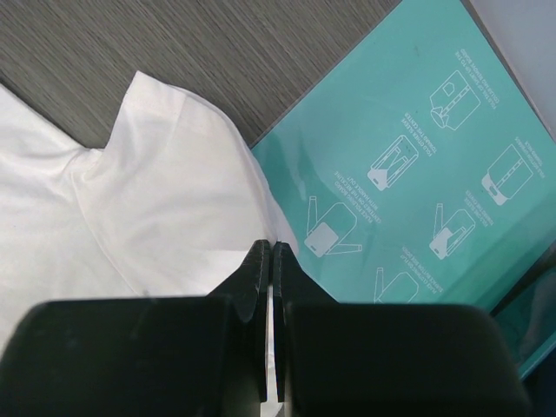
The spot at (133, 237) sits 225 mm from the camera.
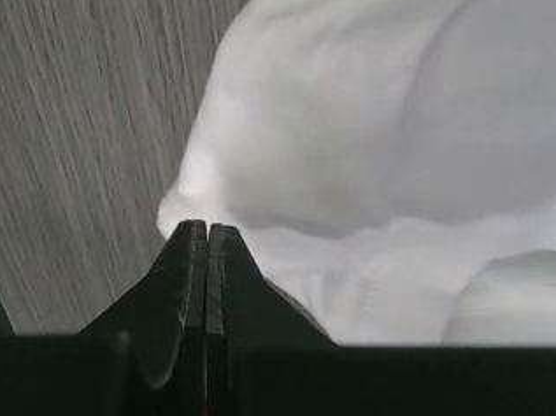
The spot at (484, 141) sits 150 mm from the camera.
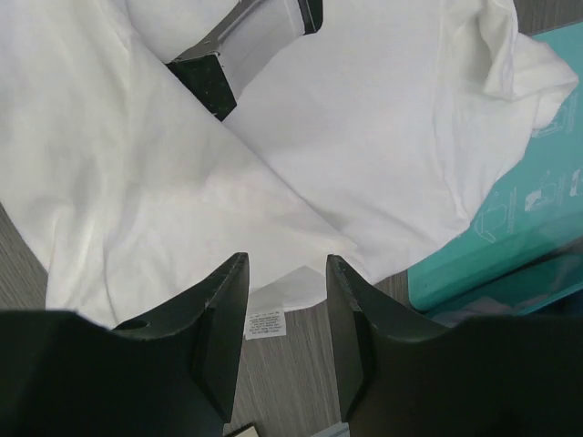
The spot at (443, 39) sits 274 mm from the camera.
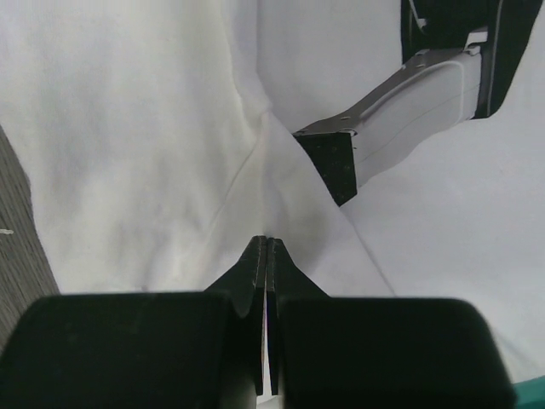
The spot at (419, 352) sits 31 mm from the camera.
